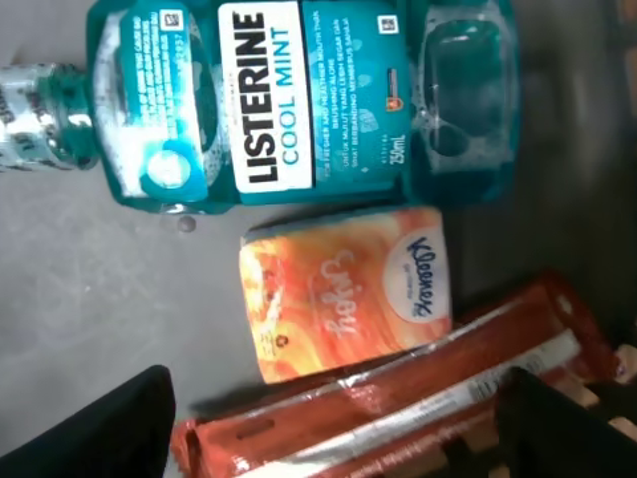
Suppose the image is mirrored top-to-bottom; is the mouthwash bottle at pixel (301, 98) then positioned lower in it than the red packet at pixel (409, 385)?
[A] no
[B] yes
B
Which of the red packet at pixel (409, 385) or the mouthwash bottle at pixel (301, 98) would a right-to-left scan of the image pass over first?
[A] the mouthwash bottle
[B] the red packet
B
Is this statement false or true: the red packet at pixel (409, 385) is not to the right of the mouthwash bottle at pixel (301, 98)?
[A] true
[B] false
B
